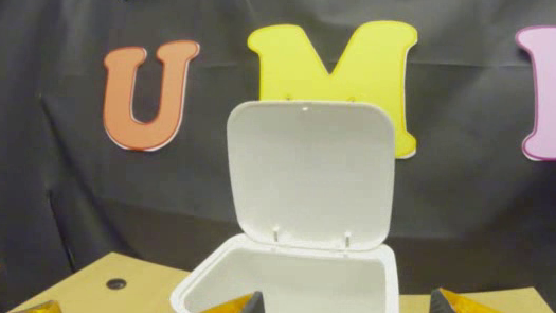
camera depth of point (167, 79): 741 mm
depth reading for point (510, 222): 535 mm
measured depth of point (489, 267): 558 mm
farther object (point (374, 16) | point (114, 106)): point (114, 106)
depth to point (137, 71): 768 mm
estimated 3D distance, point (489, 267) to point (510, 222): 115 mm
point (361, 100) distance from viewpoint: 609 mm
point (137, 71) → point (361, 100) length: 531 mm
